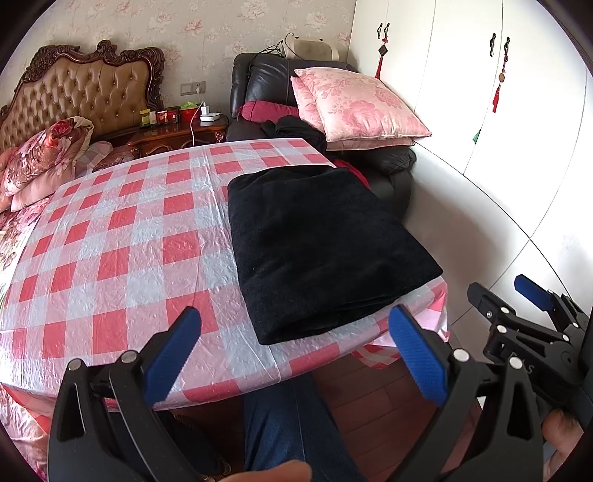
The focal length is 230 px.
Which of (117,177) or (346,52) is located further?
(346,52)

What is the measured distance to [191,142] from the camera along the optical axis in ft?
3.450

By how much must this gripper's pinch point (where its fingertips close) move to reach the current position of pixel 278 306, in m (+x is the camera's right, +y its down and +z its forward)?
(-0.014, 0.019, 0.061)

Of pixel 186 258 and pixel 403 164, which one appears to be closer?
pixel 186 258

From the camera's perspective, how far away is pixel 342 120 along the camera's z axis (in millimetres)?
812

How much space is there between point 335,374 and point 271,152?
0.883m

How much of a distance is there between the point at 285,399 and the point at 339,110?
96.3 centimetres

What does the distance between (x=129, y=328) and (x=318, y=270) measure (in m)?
0.228

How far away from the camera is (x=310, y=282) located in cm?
21.2

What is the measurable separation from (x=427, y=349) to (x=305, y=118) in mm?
1096

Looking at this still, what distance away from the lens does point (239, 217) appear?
293 millimetres

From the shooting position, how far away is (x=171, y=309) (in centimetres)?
22.9

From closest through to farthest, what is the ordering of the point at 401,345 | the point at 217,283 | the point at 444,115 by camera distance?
1. the point at 401,345
2. the point at 217,283
3. the point at 444,115

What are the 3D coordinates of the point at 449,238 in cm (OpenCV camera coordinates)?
(71.4, -2.5, 88.7)

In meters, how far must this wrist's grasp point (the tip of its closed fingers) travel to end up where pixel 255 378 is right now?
0.124

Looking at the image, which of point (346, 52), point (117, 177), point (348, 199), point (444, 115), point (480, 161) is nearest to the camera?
point (348, 199)

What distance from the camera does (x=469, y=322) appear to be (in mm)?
785

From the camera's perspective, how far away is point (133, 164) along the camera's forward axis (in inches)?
18.43

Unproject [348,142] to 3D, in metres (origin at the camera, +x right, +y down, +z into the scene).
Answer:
(0.237, -0.447, 0.925)

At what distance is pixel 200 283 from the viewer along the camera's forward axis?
260 millimetres

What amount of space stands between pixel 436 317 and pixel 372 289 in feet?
0.685

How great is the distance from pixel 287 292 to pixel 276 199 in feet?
0.504

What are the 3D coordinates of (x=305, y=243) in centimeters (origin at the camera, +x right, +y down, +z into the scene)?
(1.2, 0.0, 26.1)

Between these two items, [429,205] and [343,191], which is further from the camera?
[429,205]

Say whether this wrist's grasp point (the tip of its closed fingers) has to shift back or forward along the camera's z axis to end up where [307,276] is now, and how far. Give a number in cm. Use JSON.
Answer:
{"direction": "forward", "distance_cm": 9.0}

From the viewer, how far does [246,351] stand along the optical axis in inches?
8.29

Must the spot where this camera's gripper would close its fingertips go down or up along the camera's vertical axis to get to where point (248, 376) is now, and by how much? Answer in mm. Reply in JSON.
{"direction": "down", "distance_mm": 95}
